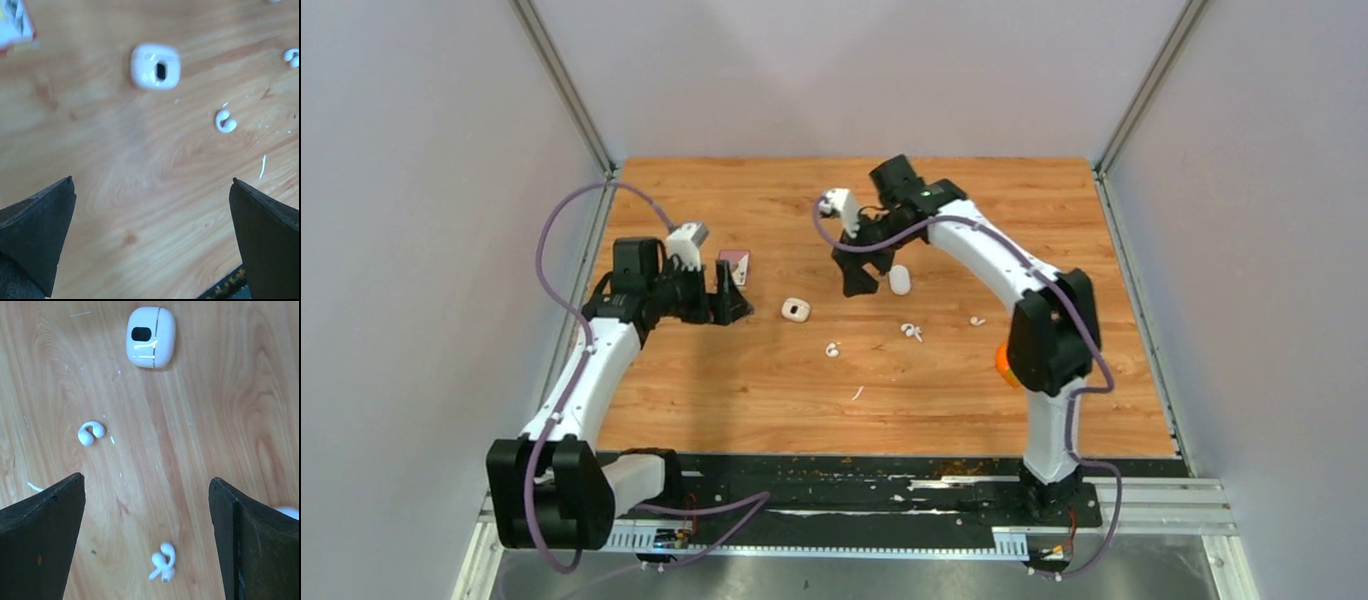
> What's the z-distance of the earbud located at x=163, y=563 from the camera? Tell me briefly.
Estimated at 11.1in.
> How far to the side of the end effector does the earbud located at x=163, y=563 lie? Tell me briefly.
From here, 0.5in right.
